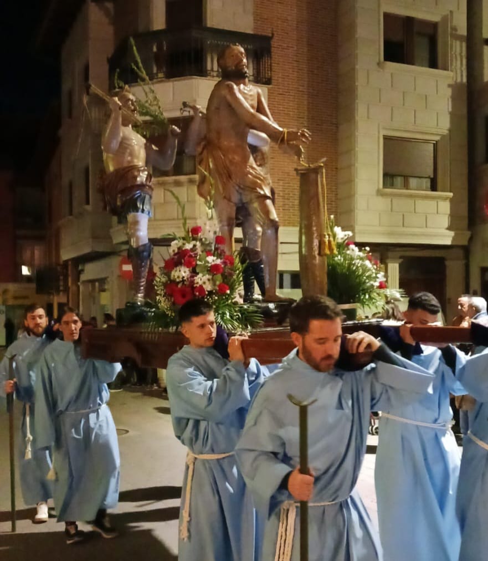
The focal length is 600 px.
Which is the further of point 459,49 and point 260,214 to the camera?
point 459,49

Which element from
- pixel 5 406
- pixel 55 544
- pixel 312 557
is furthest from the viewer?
pixel 5 406

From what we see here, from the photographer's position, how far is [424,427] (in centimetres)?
362

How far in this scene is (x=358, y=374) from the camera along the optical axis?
242 centimetres

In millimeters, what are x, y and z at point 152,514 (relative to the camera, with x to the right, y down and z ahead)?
(-823, 2102, 5391)

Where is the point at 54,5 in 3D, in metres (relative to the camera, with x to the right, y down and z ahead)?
(-5.18, -7.50, 16.33)

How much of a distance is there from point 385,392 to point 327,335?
1.43 ft

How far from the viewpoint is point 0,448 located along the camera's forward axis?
25.8 ft

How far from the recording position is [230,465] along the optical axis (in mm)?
3396

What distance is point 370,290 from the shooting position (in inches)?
196

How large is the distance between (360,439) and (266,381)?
43cm

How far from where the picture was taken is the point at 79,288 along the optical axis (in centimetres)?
1867

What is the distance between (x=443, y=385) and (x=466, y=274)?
11.3 m

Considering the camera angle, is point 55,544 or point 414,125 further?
point 414,125

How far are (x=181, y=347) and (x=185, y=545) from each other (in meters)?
1.13

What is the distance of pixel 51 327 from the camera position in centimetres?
511

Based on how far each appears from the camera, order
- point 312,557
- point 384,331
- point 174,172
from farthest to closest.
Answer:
point 174,172, point 384,331, point 312,557

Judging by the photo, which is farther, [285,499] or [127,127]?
[127,127]

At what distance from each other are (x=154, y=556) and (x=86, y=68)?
13.8m

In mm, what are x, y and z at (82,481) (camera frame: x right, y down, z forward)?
(-1251, 1559, 4648)

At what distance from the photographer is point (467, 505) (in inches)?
120

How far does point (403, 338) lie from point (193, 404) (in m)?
1.13

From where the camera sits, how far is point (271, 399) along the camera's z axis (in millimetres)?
2295
